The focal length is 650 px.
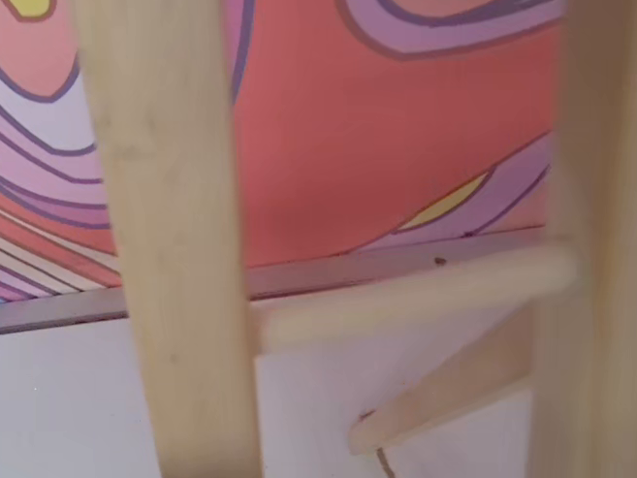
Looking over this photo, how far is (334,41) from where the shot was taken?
0.349 m

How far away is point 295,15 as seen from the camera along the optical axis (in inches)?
13.19

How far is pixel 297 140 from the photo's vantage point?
38.5 centimetres

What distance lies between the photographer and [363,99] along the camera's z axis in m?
0.377

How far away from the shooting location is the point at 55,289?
433 mm

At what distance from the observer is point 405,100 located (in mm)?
382

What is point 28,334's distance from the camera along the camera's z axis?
0.398 metres

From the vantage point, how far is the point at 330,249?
45.1 cm

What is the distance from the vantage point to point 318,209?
0.427 m
